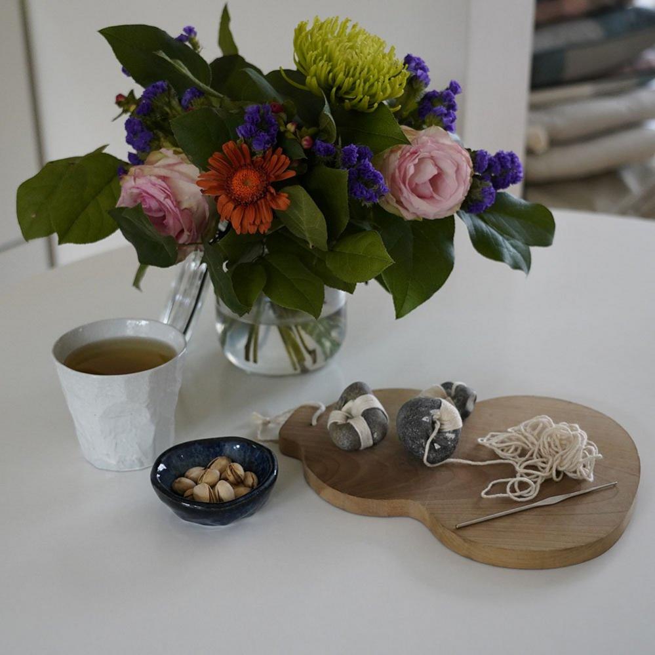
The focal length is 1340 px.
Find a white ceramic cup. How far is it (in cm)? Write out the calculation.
Location: (122, 398)
Edges: (118, 318), (127, 469)
Span in pixels = sqrt((127 - 118)^2 + (469 - 318)^2) = 151 px
Actual span: about 10.1 cm
Distance from the camera = focal length * actual span / span in pixels = 1340 * 10.1 / 151 = 89.6 cm
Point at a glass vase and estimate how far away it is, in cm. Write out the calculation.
Location: (281, 336)
Edges: (219, 341), (344, 330)
Span in pixels = sqrt((344 - 219)^2 + (341 - 330)^2) = 125 px
Actual span: about 9.6 cm
Distance from the camera = focal length * actual span / span in pixels = 1340 * 9.6 / 125 = 102.9 cm
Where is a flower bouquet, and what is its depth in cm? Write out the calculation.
Location: (288, 179)
Edges: (48, 163), (548, 210)
Span in pixels = sqrt((548 - 48)^2 + (210 - 163)^2) = 502 px
Actual span: about 33.3 cm
Distance from the camera = focal length * actual span / span in pixels = 1340 * 33.3 / 502 = 88.9 cm
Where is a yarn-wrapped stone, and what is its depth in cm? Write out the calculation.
Location: (425, 426)
Edges: (407, 400), (451, 454)
Span in pixels = sqrt((451 - 407)^2 + (454 - 400)^2) = 70 px
Actual span: about 4.6 cm
Distance from the camera = focal length * actual span / span in pixels = 1340 * 4.6 / 70 = 88.1 cm
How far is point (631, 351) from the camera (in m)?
1.075
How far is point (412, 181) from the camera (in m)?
0.867
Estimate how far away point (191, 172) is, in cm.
87.2
